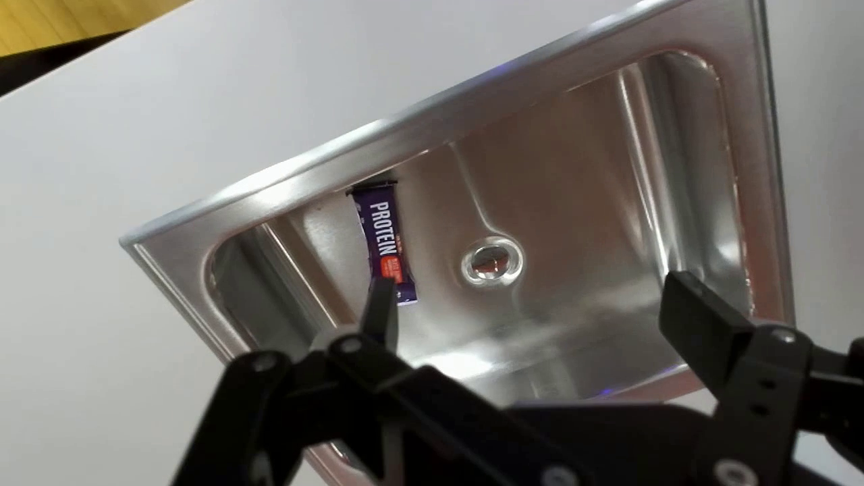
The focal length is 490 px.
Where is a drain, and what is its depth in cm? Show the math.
Pixel: (493, 258)
Endpoints: (461, 264), (523, 258)
Span in pixels = √((523 − 461)² + (264 − 258)²) = 62 px
Actual span ≈ 6.7 cm
Depth = focal length × actual span / span in pixels = 490 × 6.7 / 62 = 53.0 cm
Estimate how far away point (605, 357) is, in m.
0.559
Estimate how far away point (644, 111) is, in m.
0.440
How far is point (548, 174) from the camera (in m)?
0.489
